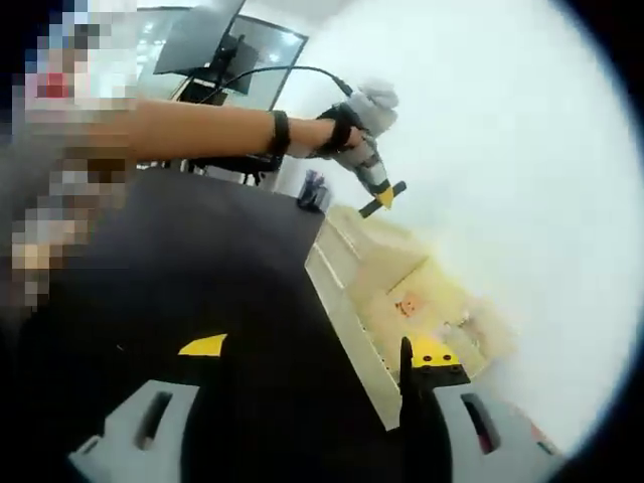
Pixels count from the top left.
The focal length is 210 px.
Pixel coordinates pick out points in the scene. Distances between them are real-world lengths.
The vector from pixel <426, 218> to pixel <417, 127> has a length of 10.0 inches.
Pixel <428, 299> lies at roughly 11.9 inches from the camera.
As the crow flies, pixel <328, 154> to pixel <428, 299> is 10.4 inches.
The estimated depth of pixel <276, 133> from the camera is 8.3 inches.
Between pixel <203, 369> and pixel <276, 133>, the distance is 8.8 inches.
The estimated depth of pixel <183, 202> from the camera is 17.5 inches.
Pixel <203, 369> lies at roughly 2.5 inches from the camera.
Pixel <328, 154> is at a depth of 10.2 inches.
